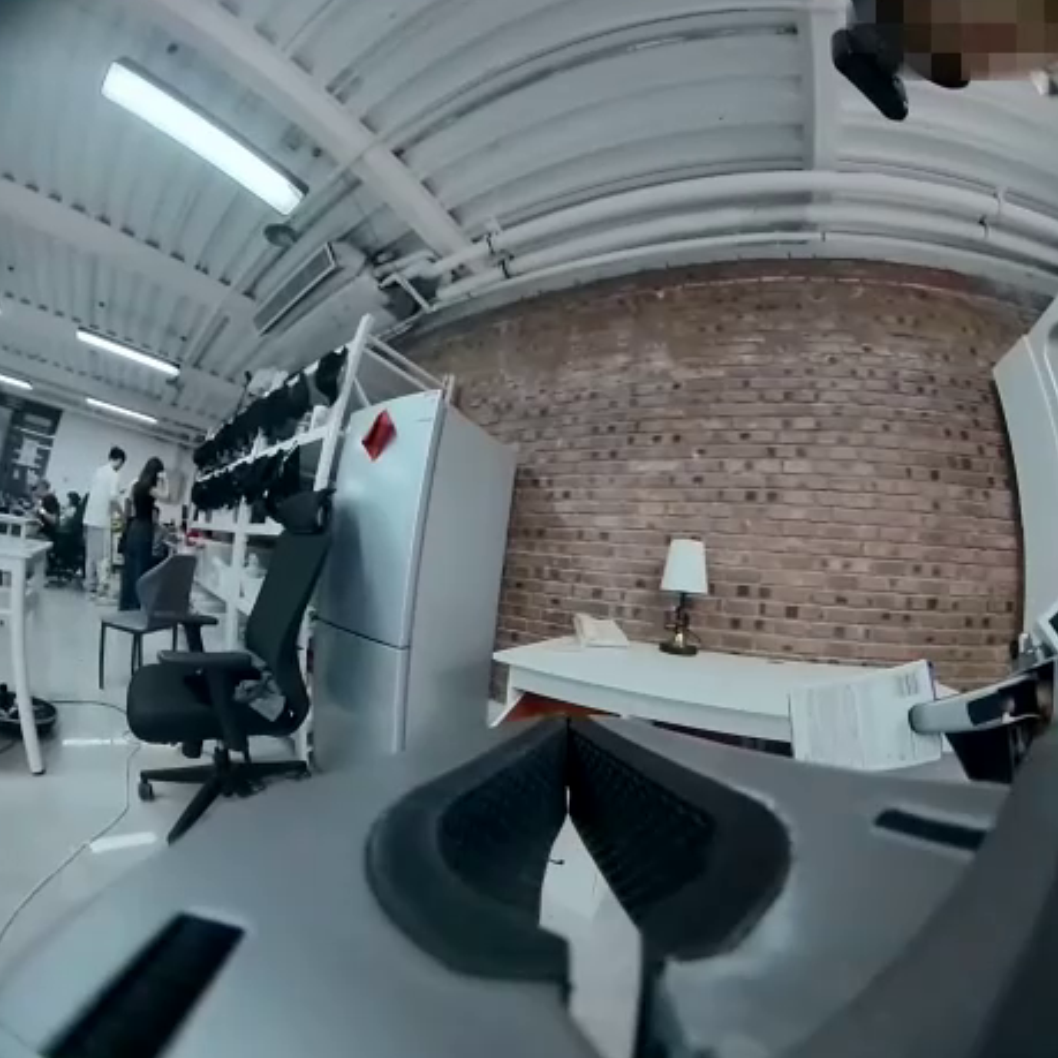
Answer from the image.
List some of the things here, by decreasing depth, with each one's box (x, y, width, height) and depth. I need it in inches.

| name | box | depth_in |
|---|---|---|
| white open book | [574, 613, 55, 35] | 43.7 |
| white table lamp | [659, 539, 49, 118] | 43.1 |
| white refrigerator | [311, 392, 205, 378] | 39.5 |
| white side table | [493, 636, 376, 109] | 27.6 |

